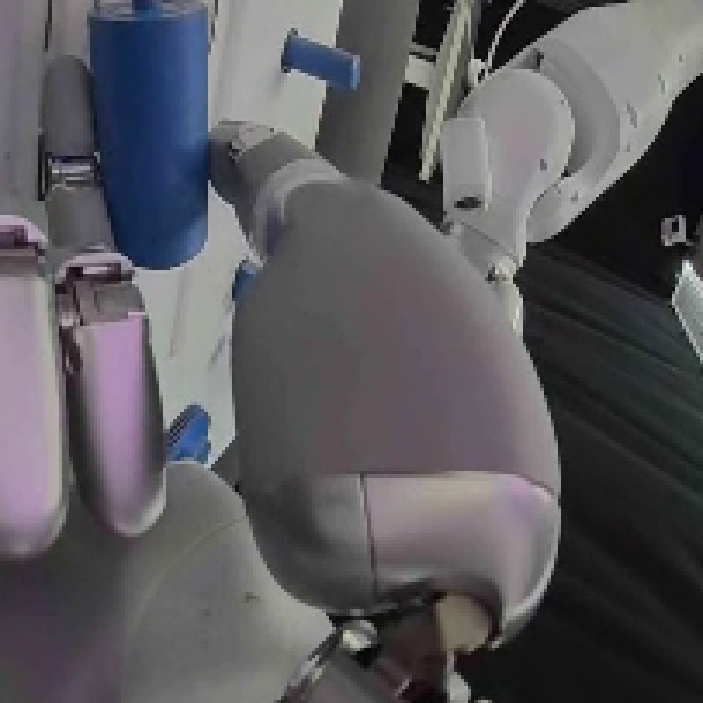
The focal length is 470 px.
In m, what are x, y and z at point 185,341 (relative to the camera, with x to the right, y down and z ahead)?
(-0.092, -0.003, 0.253)

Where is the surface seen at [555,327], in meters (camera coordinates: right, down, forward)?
(0.917, -0.047, 2.098)

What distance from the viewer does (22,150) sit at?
0.338 feet

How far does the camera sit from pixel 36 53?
0.094 metres

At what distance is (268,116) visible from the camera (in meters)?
0.240

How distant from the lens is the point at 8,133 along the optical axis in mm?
96

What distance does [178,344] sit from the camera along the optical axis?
9.68 inches

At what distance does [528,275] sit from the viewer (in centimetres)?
235.4

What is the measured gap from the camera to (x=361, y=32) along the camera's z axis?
0.375 meters

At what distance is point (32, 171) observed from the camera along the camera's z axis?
0.110 metres

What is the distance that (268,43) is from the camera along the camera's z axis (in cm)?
21.3
